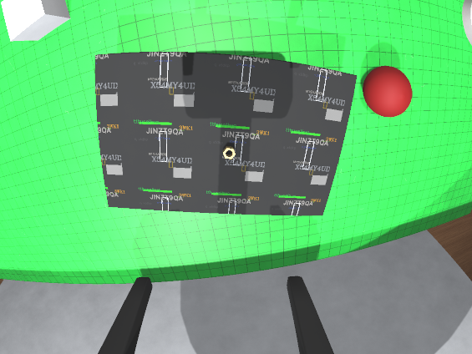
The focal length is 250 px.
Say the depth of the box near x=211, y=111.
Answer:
205 mm.
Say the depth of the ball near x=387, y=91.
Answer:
209 mm.
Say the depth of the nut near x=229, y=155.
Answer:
222 mm.
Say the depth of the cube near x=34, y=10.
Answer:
145 mm.
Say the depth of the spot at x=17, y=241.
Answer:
317 mm.
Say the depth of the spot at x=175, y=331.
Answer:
417 mm.
